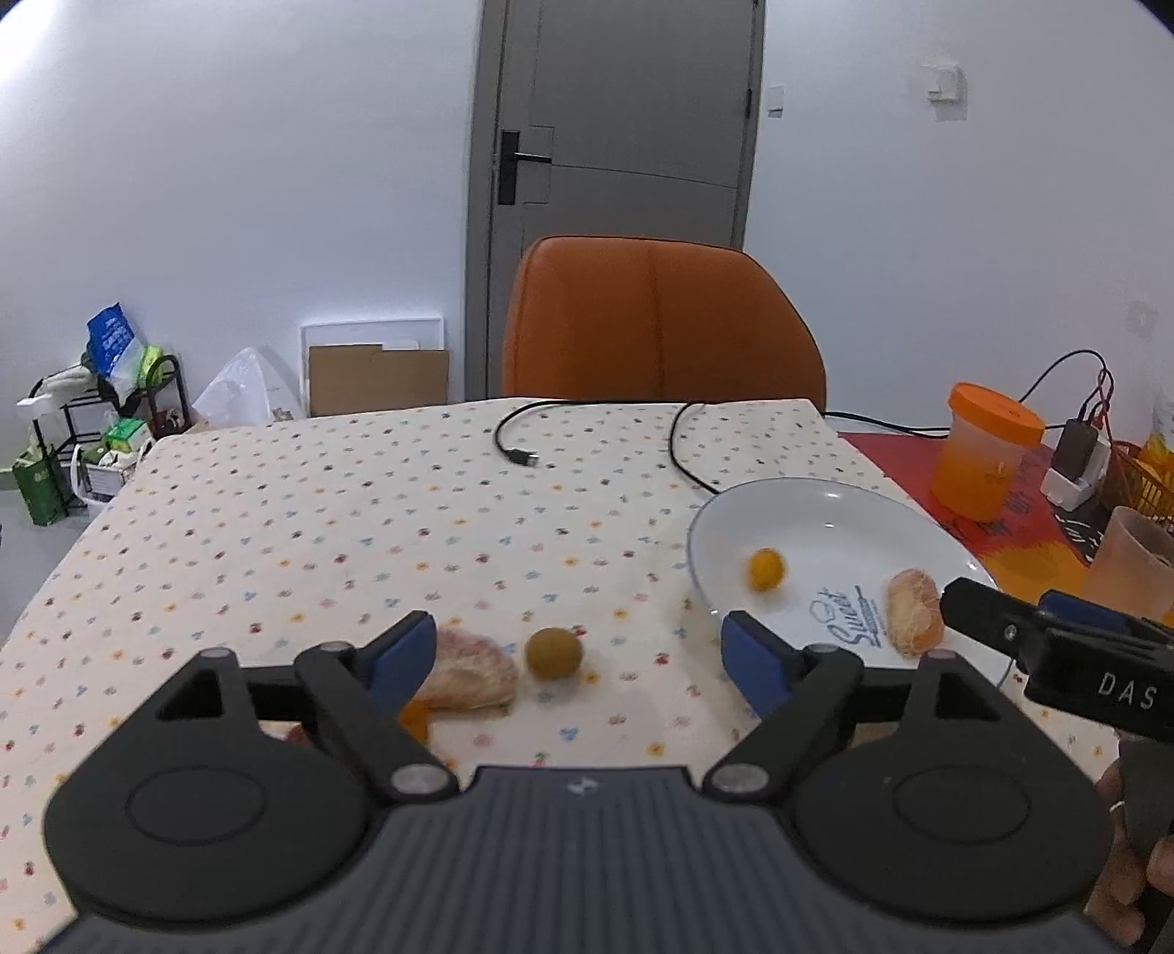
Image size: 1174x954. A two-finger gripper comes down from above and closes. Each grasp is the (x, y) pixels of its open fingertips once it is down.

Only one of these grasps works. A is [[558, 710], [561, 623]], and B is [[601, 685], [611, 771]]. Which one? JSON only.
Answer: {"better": "A", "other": "misses"}

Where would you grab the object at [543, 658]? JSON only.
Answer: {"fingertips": [[556, 617], [556, 716]]}

